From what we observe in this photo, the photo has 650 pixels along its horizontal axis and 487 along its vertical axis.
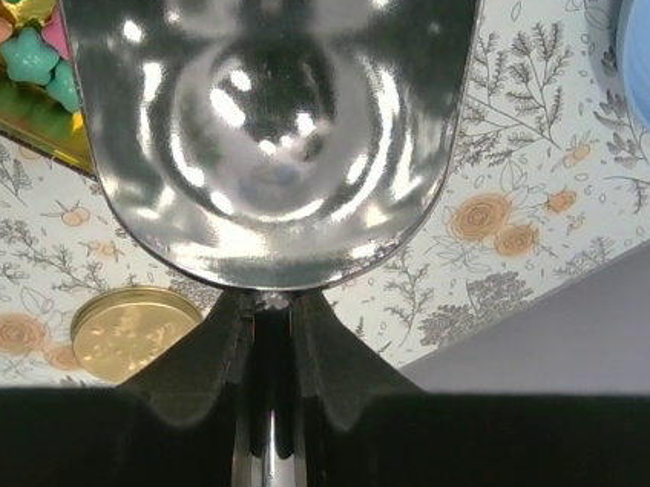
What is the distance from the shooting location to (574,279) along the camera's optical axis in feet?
1.516

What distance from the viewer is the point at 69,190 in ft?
0.997

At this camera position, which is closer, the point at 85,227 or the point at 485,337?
the point at 85,227

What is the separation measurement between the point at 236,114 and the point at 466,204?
0.992ft

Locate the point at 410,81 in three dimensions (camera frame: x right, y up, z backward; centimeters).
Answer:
(1.3, 2.6, -9.5)

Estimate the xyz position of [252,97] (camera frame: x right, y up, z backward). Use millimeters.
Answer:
(-12, 23, -95)

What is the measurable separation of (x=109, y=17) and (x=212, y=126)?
0.074 ft

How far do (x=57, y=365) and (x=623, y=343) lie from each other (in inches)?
15.88

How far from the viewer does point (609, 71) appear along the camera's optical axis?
1.100 ft

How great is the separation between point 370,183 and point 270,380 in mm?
38

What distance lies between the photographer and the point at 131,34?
0.087m

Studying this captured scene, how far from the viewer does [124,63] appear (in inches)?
3.49

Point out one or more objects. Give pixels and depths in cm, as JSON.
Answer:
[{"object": "shiny metal scoop", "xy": [264, 48], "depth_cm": 9.1}]

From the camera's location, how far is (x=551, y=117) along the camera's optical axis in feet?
1.140

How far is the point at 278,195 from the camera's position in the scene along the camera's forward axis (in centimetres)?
10.2

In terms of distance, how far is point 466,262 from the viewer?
419 mm

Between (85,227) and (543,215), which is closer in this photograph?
(85,227)

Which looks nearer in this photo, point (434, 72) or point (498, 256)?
point (434, 72)
